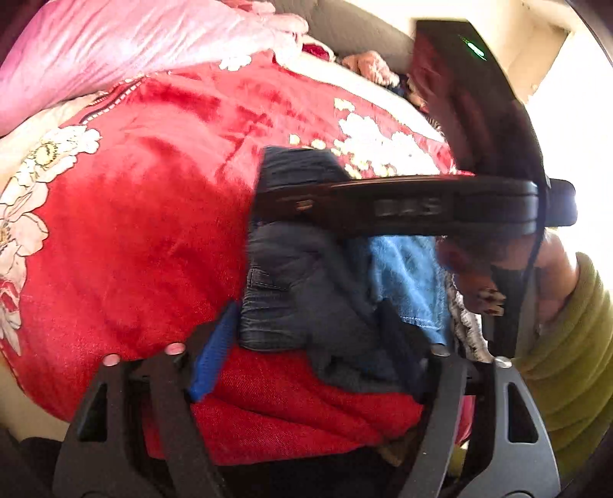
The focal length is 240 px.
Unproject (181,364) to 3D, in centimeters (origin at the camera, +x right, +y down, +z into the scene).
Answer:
(-4.3, 4.1, 6.5)

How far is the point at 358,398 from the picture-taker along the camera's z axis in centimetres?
10.6

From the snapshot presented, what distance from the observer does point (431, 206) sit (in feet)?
0.246

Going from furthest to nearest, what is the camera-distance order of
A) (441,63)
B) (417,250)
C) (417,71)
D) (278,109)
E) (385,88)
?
(385,88)
(278,109)
(417,250)
(417,71)
(441,63)

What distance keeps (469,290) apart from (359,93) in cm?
93.0

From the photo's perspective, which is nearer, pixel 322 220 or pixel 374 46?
pixel 322 220

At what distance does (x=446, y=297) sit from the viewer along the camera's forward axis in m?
0.182

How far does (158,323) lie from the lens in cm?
9.3

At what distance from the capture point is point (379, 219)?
0.088 meters

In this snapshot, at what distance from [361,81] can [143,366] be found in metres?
1.531

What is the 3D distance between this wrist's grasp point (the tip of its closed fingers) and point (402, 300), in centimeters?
6.2

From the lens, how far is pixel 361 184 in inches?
3.30

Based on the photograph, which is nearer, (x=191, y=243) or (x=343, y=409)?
(x=343, y=409)

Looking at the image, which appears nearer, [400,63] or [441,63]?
[441,63]

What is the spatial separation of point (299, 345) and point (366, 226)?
2.43 inches

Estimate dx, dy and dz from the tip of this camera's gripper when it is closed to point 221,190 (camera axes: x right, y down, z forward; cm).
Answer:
(-5.9, -7.2, 2.4)

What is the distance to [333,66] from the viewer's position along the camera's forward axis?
114.8cm

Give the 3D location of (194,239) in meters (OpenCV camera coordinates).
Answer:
(-0.066, -0.003, 0.129)

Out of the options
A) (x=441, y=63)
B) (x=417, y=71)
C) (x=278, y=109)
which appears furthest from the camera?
(x=278, y=109)

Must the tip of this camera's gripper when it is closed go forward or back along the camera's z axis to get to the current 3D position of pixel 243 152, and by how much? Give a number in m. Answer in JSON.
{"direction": "forward", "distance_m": 0.073}

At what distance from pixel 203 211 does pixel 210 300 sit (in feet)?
0.193

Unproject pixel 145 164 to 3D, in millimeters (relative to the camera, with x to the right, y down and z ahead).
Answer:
(-123, -61, 143)

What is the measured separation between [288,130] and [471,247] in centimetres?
24.2

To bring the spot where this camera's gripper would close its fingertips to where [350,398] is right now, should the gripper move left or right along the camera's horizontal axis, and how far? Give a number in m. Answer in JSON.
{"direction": "right", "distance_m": 0.024}

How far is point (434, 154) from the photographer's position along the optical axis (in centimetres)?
51.1

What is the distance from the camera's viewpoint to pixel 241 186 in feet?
0.544
